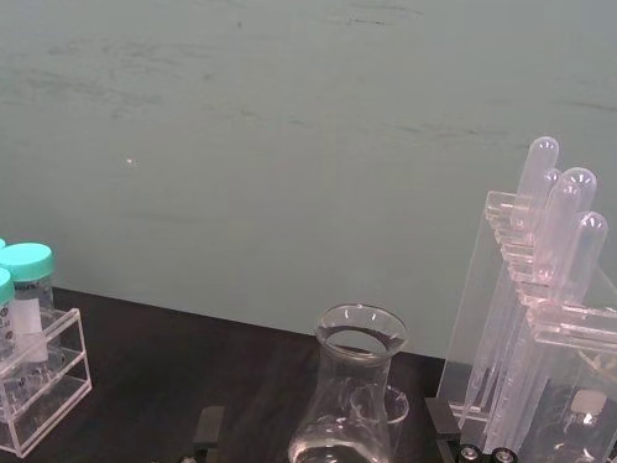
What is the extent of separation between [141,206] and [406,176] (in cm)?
40.9

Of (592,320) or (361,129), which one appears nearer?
(592,320)

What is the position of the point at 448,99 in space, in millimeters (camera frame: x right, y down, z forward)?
(172, -162, 605)

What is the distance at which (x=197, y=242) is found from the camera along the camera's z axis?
773mm

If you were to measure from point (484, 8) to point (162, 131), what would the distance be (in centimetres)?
45.0

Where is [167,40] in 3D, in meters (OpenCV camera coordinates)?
(-0.187, -0.253, 0.652)

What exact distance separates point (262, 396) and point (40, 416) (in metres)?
0.161

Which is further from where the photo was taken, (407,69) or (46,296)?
(407,69)

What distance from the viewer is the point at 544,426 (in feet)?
0.710

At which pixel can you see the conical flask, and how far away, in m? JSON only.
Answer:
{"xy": [340, 427], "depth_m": 0.221}

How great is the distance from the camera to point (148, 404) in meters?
0.371

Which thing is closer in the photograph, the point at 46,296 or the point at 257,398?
the point at 46,296

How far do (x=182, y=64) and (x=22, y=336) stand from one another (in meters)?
0.448

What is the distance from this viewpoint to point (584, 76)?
0.572 metres

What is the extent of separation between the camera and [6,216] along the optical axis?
2.694ft

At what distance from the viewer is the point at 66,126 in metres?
0.734

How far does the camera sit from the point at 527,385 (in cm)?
20.2

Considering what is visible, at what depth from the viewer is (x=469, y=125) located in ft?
2.008
